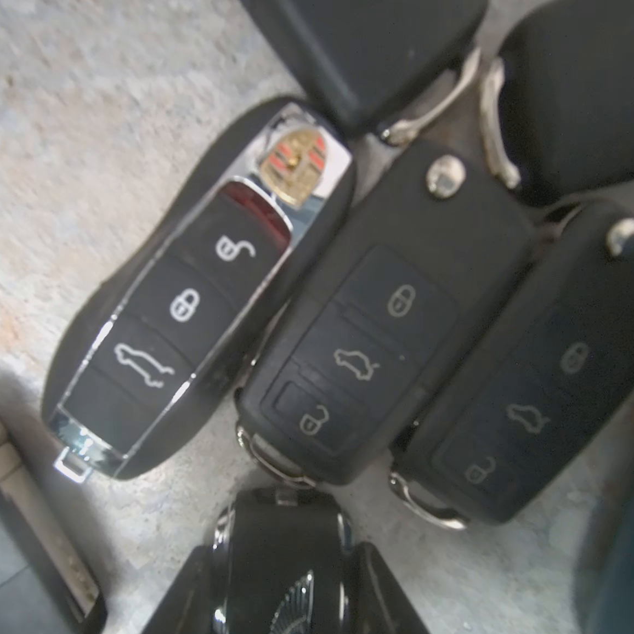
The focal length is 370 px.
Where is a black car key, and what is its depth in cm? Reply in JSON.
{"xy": [599, 307], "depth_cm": 7.0}
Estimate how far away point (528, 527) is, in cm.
10.1
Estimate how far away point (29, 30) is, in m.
0.08
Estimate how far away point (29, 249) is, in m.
0.09
